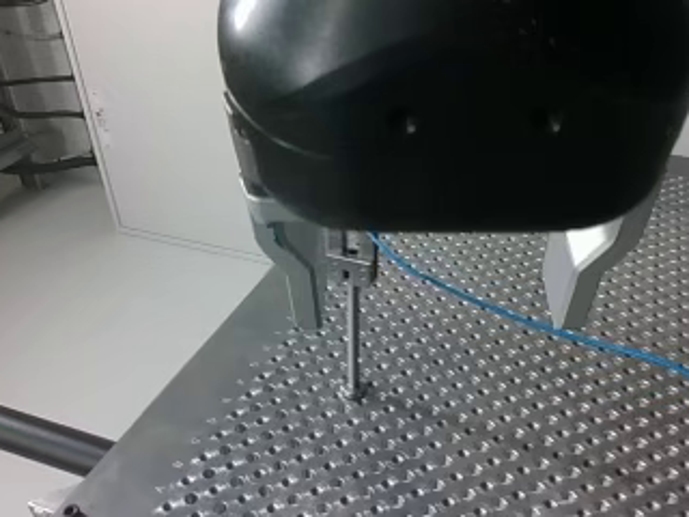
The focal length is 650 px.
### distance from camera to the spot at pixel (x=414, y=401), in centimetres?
The camera is 46.8 cm from the spot at pixel (x=414, y=401).

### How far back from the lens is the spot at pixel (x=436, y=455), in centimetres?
I'd say 42.6 cm.

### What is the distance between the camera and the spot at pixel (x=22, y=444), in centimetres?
The depth is 49.5 cm.

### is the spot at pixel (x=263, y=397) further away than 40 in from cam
no

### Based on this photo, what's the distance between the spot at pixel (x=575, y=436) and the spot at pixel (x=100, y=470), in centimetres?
Just about 31.5 cm.

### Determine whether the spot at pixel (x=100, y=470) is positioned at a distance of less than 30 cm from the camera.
no

